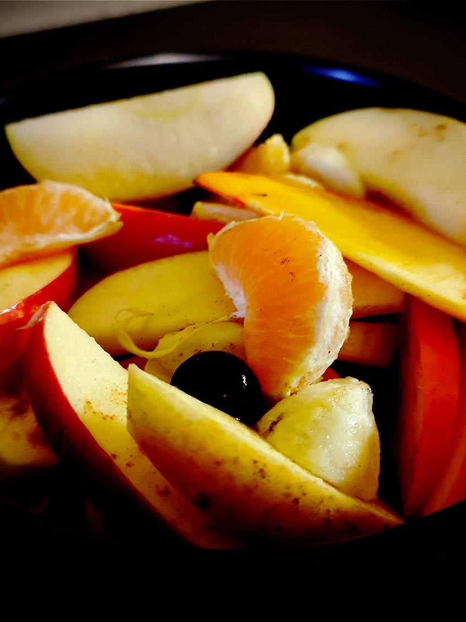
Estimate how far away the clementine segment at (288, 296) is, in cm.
14.6
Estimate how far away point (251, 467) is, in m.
0.12
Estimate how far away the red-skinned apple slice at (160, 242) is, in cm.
18.5
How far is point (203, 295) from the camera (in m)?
0.17
